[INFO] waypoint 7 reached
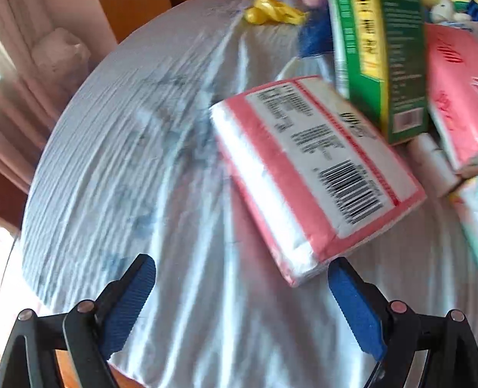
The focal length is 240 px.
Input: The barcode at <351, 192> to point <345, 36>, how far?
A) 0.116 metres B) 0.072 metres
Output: A)
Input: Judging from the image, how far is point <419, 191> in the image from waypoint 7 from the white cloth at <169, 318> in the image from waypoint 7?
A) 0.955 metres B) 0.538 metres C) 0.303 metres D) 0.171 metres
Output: D)
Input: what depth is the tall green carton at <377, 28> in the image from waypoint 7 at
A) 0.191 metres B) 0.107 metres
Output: B)
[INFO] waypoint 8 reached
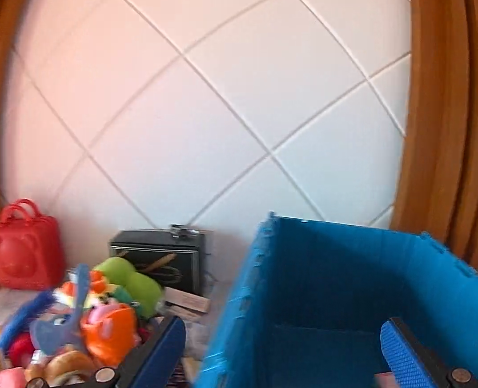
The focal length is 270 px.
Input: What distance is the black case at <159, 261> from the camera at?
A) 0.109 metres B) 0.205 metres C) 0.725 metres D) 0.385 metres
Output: C)
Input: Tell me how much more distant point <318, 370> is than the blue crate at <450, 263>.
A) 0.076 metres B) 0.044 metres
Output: A)
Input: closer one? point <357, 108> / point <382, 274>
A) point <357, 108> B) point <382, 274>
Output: B)
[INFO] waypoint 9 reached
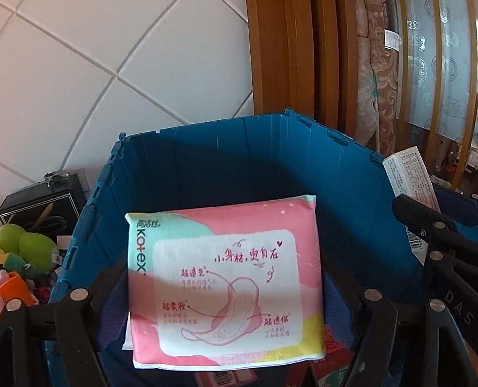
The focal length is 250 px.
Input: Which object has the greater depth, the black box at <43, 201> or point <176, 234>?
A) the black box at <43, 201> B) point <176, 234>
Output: A)
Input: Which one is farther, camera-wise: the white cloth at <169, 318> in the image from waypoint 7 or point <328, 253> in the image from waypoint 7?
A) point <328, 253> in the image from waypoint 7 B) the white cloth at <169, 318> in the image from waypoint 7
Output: B)
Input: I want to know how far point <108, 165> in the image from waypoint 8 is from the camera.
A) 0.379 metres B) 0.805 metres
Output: B)
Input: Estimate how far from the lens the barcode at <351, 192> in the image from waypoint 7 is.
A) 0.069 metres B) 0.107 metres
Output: B)
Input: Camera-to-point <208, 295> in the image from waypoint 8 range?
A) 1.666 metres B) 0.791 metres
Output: B)
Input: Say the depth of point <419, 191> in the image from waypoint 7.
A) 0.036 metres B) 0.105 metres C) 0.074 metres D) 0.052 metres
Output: B)
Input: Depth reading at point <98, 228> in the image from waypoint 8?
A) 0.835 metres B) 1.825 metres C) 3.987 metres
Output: A)
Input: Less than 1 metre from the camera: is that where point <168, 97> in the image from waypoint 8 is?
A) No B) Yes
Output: B)
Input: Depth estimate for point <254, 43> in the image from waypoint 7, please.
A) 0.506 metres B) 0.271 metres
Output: B)
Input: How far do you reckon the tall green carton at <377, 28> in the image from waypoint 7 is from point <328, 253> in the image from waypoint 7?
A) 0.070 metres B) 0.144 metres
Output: B)
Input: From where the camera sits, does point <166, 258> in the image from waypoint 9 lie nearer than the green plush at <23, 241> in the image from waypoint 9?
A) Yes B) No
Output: A)
